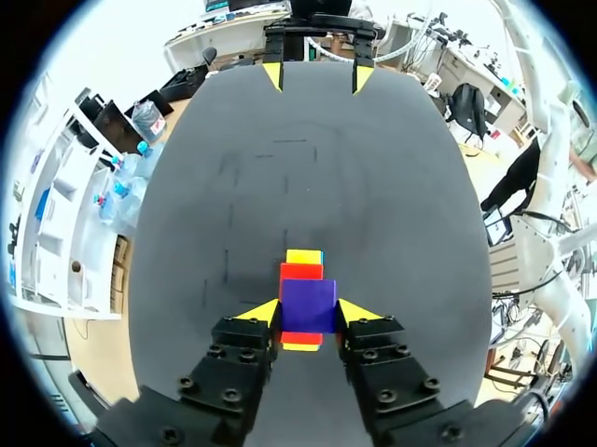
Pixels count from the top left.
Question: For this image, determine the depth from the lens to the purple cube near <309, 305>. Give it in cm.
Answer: 11.0

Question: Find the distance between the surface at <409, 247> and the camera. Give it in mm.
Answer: 265

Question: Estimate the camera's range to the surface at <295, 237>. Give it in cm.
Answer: 27.0

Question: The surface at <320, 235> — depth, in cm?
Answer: 27.2

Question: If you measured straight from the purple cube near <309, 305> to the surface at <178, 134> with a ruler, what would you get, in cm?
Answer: 46.5

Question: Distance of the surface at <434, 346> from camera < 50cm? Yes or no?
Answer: Yes.

